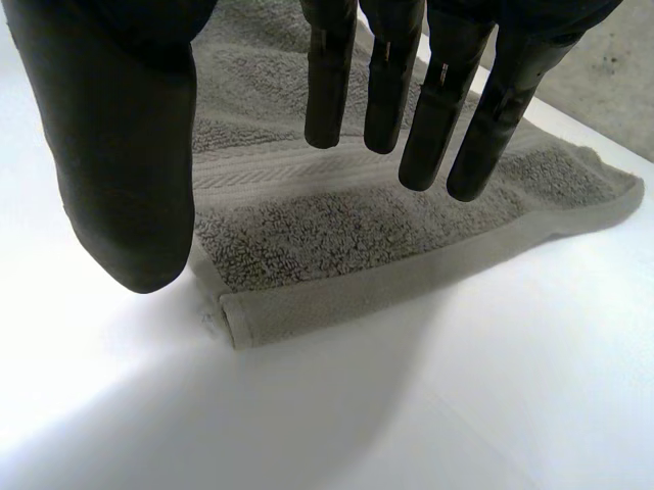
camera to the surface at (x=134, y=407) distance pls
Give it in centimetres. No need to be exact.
11 cm
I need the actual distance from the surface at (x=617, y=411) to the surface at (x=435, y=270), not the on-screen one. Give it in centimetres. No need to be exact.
9 cm
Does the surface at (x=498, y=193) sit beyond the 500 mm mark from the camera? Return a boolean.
false
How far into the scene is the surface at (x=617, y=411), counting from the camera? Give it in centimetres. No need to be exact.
16 cm
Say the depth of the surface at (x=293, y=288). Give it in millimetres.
155 mm
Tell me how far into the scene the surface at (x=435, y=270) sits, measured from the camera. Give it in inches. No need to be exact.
7 in
